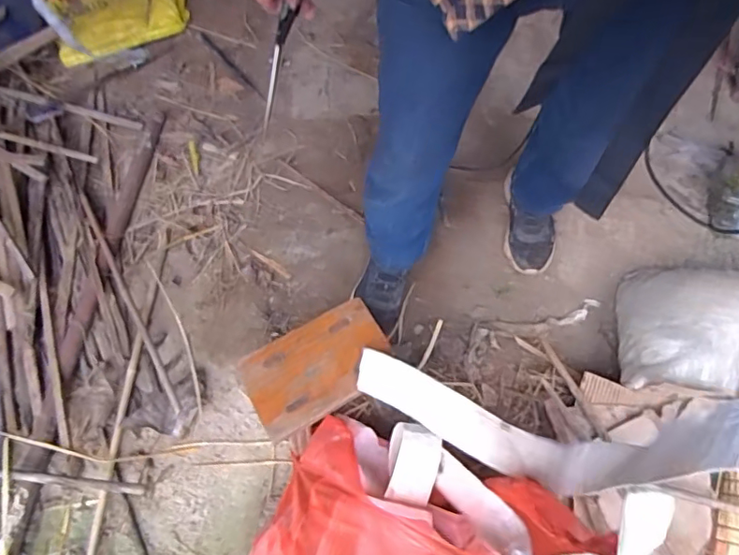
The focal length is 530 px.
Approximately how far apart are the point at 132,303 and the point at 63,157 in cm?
40.2

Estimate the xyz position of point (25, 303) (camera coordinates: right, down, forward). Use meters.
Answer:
(-0.666, 0.049, 1.006)

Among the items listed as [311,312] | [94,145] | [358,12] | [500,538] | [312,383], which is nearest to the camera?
[500,538]

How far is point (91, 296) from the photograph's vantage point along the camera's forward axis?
3.365 ft

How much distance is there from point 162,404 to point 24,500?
250 mm

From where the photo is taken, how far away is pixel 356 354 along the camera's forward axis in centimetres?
88.7

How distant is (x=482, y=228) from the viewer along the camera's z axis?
1186mm

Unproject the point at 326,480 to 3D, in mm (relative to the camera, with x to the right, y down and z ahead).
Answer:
(-63, 291, 786)

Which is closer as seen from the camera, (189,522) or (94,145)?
(189,522)

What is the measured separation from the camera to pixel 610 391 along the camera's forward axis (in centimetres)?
91.8

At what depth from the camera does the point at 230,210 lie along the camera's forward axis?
1160 millimetres

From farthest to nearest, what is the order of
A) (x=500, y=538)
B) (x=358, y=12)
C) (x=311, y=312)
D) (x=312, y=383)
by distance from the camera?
(x=358, y=12)
(x=311, y=312)
(x=312, y=383)
(x=500, y=538)

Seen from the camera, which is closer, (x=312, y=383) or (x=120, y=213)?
(x=312, y=383)

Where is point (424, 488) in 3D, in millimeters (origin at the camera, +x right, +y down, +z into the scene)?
(73, 284, 748)

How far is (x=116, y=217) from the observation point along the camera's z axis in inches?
43.15

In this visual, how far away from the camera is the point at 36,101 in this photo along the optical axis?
1.217m

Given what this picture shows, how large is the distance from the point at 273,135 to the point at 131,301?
514 millimetres

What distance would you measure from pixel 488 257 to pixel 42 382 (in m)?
0.913

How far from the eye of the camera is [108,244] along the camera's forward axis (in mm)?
1063

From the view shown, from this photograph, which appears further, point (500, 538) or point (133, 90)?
point (133, 90)

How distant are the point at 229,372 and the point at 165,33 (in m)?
0.921

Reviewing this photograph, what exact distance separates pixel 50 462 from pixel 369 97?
1040mm

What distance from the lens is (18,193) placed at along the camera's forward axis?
1111 millimetres
